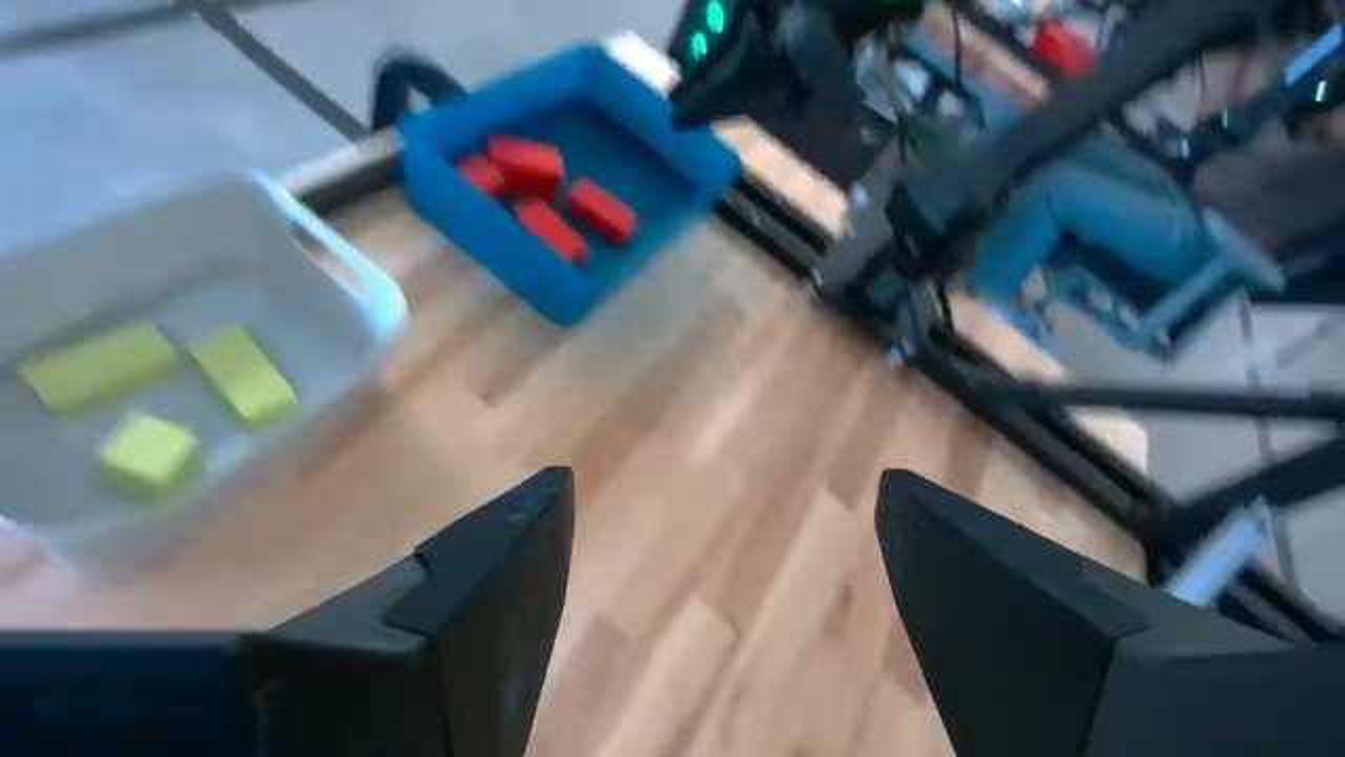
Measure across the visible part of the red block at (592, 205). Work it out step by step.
Actual size: about 6.6 cm
Edges: (570, 189), (633, 235)
Size in the image = sqrt((633 - 570)^2 + (235 - 189)^2) = 78 px
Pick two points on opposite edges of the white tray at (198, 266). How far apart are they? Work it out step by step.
Actual size: about 16.0 cm
Edges: (133, 211), (234, 501)
Size in the image = sqrt((234 - 133)^2 + (501 - 211)^2) = 307 px
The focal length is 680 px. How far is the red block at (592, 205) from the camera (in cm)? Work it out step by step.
Distance = focal length * actual size / size in the image = 680 * 6.6 / 78 = 57.5 cm
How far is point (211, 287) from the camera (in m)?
0.415
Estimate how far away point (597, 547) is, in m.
0.430
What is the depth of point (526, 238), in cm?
47.0
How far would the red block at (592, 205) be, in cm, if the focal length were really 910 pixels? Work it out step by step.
Distance = focal length * actual size / size in the image = 910 * 6.6 / 78 = 77.0 cm
